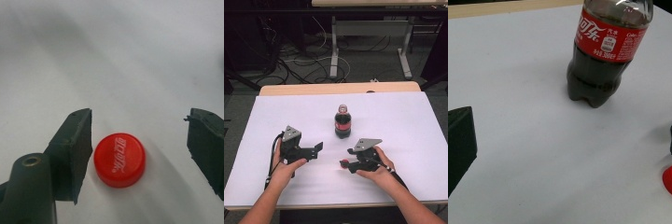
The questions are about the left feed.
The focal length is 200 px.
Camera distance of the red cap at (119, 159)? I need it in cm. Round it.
11 centimetres.

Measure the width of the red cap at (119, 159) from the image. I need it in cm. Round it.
Around 3 centimetres across.

